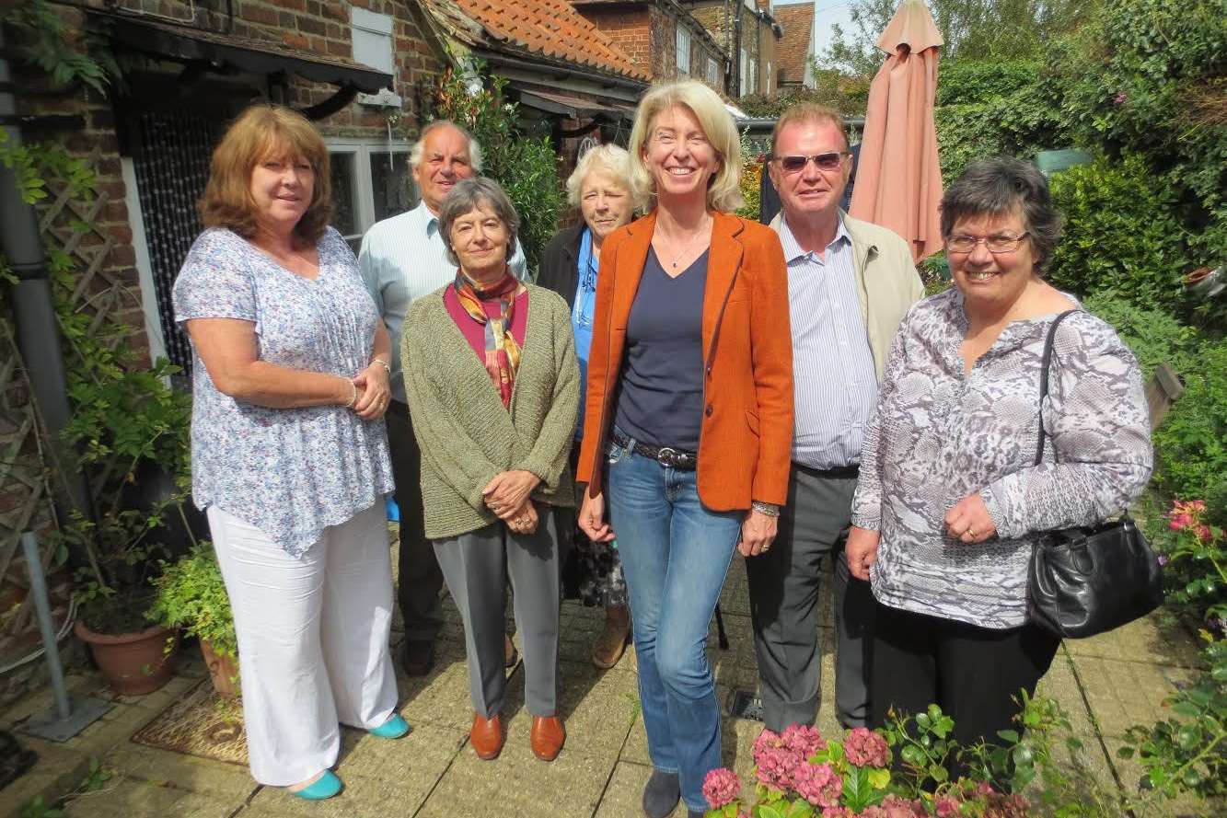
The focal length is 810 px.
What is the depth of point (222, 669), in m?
3.027
